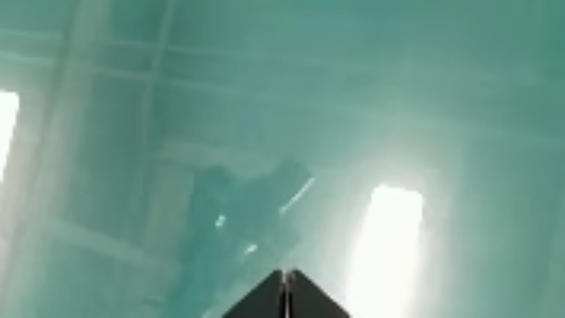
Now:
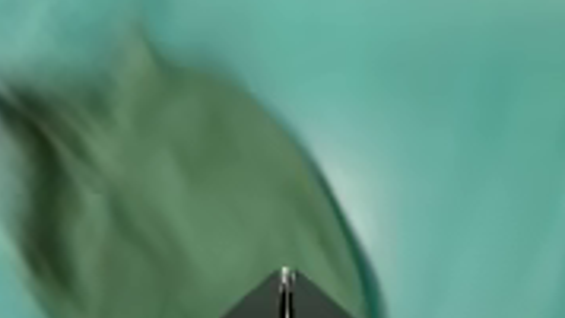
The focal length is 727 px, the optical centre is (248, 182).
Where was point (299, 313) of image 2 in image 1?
on the gripper
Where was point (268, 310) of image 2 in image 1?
on the gripper
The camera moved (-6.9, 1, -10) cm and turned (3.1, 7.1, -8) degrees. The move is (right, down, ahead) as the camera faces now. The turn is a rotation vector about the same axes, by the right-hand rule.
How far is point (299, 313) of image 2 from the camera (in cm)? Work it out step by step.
Same point in image 1: it moves with the camera, so can't triangulate
Estimated depth ≈ 14.4 cm
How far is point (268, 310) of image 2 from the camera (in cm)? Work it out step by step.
Same point in image 1: it moves with the camera, so can't triangulate
Estimated depth ≈ 14.3 cm
